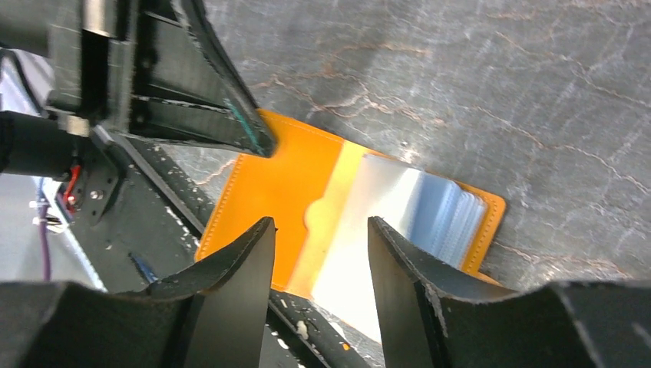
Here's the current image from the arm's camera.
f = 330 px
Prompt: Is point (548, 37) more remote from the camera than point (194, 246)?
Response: no

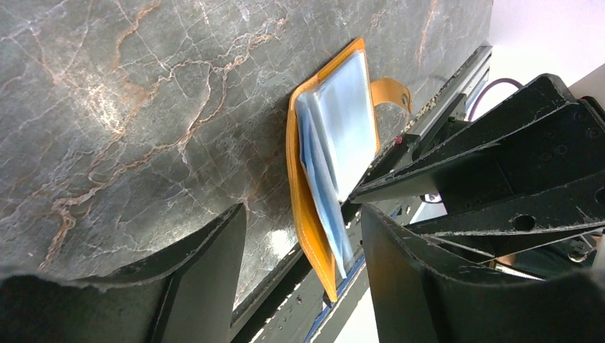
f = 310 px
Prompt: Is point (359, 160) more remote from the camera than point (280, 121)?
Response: yes

